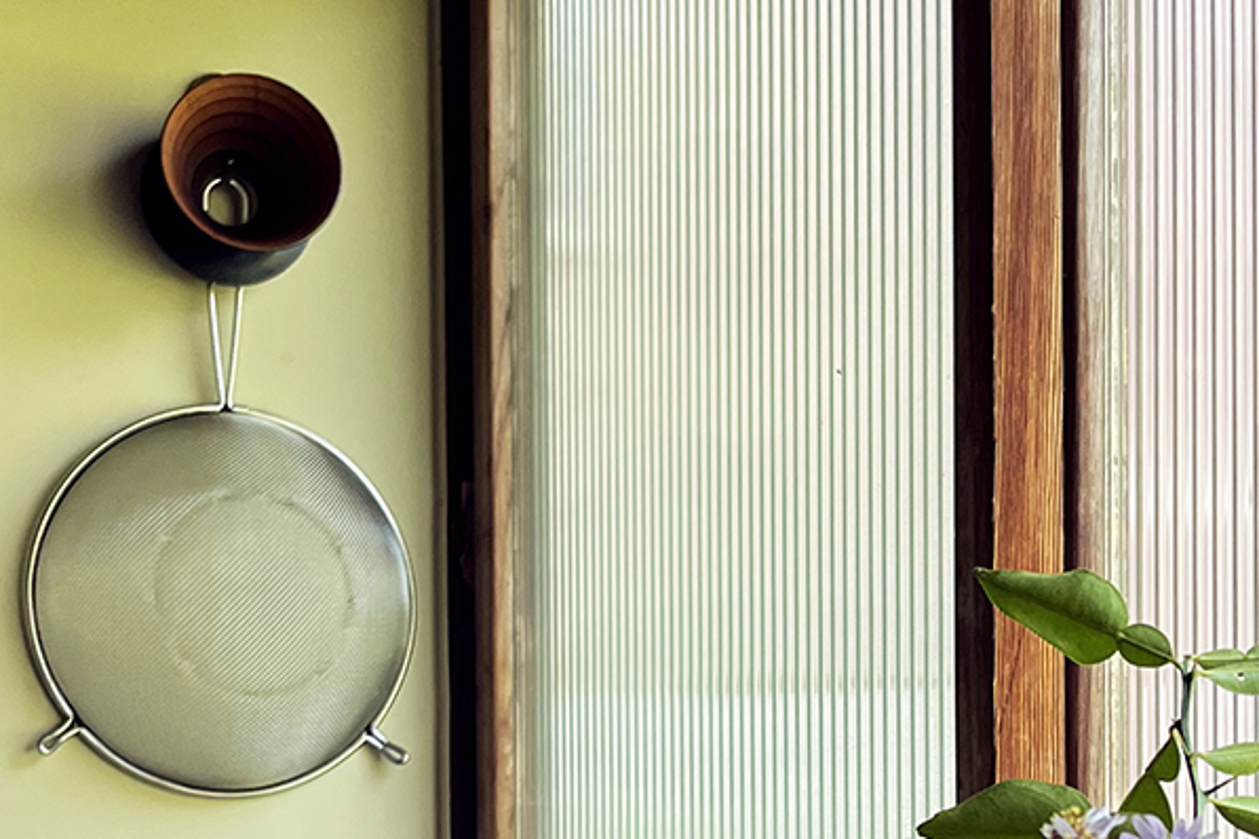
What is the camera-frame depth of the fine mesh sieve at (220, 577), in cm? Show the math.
Edges: (25, 601), (415, 601)
Real size parallel to the image plane ~ 28.6 cm
Apparent size = 415 - 25 = 390 px
Focal length ~ 2640 px
Distance from the camera = focal length * real size / apparent size = 2640 * 28.6 / 390 = 193.6 cm
